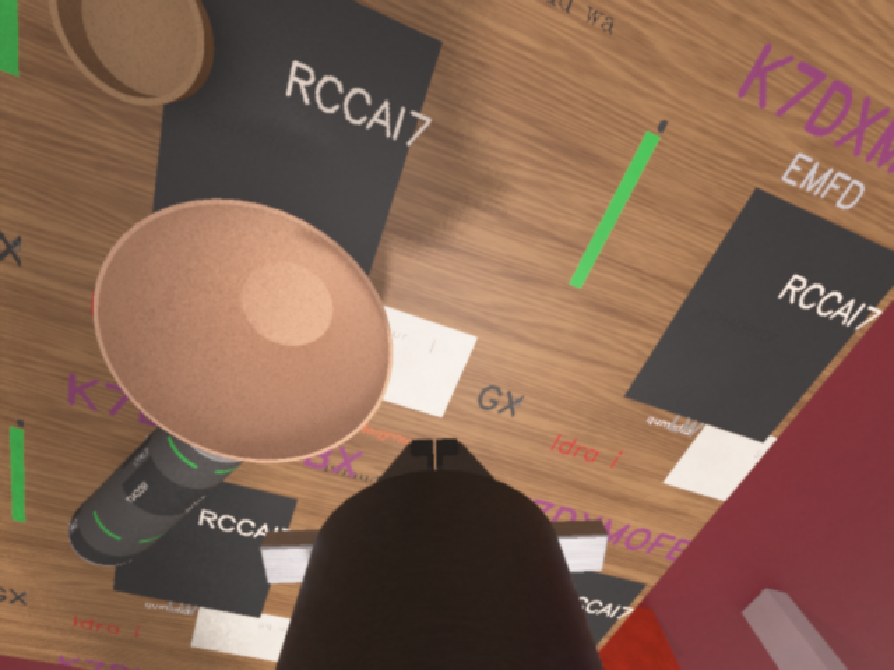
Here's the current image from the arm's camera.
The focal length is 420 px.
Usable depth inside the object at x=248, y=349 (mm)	61
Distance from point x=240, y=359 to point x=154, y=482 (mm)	88
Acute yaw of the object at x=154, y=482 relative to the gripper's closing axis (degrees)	42
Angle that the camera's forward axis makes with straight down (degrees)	24
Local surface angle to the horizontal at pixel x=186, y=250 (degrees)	56
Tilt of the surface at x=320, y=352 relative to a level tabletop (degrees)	49
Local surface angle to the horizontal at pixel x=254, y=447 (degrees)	72
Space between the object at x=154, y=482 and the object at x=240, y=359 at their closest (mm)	15
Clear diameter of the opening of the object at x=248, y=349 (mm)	135
